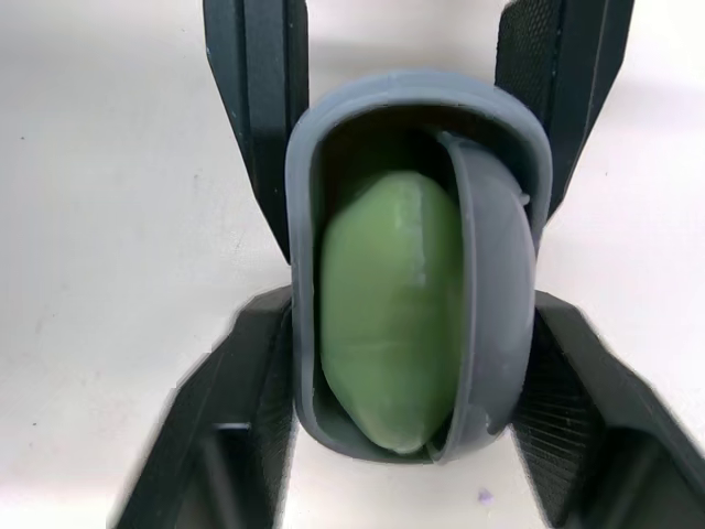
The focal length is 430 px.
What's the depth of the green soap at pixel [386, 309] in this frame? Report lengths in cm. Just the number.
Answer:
6.1
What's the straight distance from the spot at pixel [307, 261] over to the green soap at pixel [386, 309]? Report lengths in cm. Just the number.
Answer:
1.5
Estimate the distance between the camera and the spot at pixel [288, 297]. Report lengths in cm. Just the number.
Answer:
7.9
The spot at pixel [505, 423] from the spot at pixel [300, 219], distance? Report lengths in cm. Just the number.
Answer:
4.6
